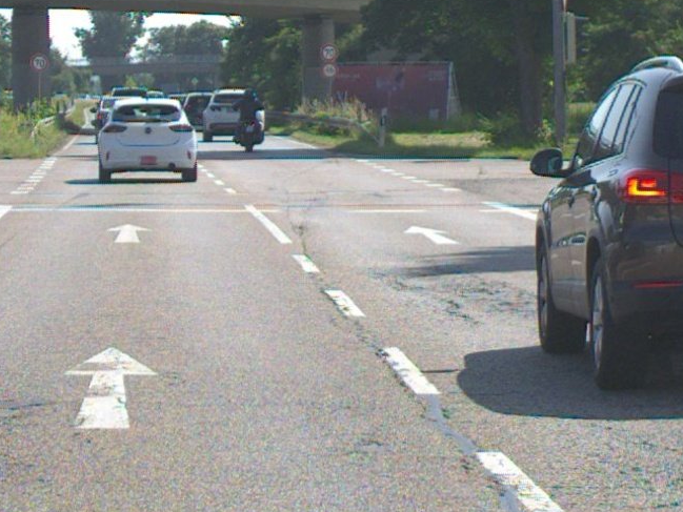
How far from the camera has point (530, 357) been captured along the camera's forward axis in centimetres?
2061

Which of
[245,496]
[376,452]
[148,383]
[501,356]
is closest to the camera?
[245,496]

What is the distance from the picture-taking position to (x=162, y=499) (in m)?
13.2

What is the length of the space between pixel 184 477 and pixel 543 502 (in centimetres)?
158

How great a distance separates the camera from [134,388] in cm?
1827

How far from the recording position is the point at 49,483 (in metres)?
13.9

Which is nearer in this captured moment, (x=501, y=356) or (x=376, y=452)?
(x=376, y=452)

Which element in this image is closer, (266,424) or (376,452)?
(376,452)

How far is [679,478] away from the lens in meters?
14.2

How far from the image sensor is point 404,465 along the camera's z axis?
14.6 m

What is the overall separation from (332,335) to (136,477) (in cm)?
793

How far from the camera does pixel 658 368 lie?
17.6m

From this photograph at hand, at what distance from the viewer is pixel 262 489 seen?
537 inches

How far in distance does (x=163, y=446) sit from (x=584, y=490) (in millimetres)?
2234

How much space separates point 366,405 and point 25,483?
3691 mm

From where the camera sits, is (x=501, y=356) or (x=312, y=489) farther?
(x=501, y=356)

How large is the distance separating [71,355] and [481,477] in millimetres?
6346

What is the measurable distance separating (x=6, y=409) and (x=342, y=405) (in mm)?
1624

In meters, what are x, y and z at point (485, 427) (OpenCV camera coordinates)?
(0.65, 0.77, 16.32)

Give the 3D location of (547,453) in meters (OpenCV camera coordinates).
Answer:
(0.86, 0.82, 15.11)

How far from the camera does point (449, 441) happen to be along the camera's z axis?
15528 mm

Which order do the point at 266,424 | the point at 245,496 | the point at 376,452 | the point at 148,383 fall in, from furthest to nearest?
the point at 148,383
the point at 266,424
the point at 376,452
the point at 245,496

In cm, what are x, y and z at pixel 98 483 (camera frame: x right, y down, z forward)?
(-93, 86, 1380)
